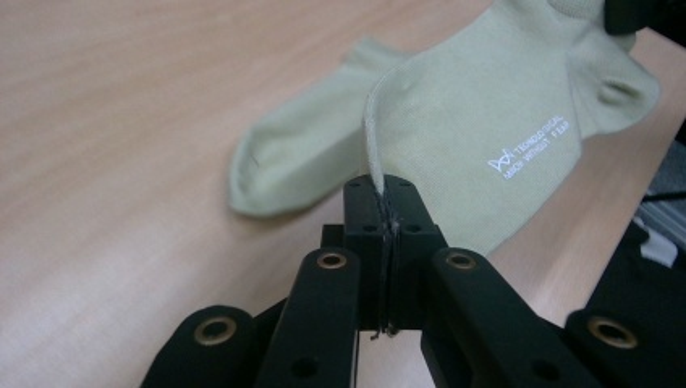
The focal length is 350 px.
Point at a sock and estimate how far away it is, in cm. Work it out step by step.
Location: (473, 131)
Endpoints: (434, 47), (570, 168)
Size in the image = √((570 − 434)² + (168 − 47)²) = 182 px
Physical size ≈ 6.9 cm
Depth = focal length × physical size / size in the image = 350 × 6.9 / 182 = 13.3 cm
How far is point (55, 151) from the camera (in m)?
0.191
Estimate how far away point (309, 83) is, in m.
0.251
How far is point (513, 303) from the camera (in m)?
0.061
